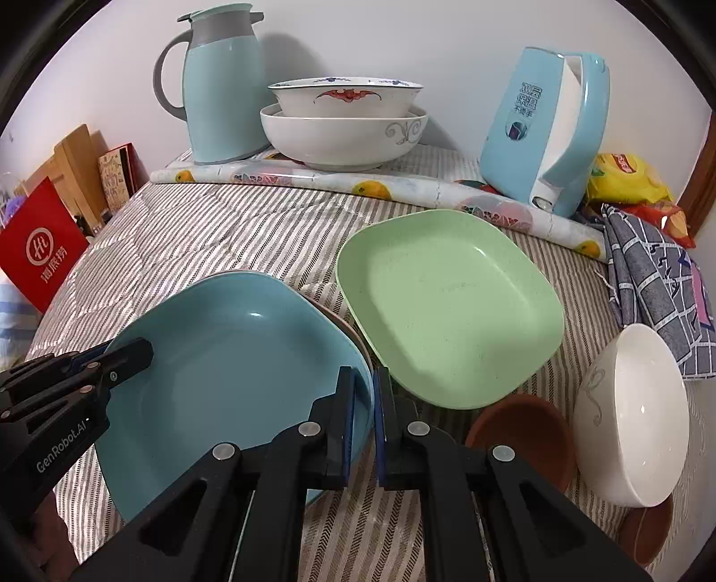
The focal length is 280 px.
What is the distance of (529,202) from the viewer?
0.819 ft

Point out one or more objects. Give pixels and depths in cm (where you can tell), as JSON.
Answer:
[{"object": "square pale-green plastic plate", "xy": [448, 305], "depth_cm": 18.7}, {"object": "white ceramic bowl", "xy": [636, 416]}, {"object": "brown bowl", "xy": [523, 429], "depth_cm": 12.3}, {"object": "rolled fruit-print sheet", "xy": [402, 186], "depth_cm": 24.3}, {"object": "light-blue electric kettle", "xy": [547, 129], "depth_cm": 19.0}, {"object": "light-blue thermos jug", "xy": [221, 89], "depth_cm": 22.9}]

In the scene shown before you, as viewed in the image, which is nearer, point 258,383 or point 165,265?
point 258,383

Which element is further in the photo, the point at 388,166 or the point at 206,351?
the point at 388,166

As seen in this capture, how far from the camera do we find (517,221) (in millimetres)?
232

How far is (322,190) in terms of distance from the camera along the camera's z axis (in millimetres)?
262

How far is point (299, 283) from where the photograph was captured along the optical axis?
197 mm

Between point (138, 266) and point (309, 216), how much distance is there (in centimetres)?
18.3

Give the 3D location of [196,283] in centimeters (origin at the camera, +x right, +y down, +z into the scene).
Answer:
(-10.9, -1.4, 15.5)

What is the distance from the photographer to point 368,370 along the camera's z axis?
0.12 meters

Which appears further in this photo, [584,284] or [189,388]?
[584,284]

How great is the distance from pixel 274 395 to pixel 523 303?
0.18 metres

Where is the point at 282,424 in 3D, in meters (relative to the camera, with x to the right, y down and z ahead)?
(-0.043, 0.063, 0.132)

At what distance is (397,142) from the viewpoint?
23.4 centimetres

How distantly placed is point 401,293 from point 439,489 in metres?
0.15

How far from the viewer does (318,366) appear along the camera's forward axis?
14.7cm

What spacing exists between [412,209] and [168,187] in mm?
327

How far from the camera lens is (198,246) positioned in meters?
0.22
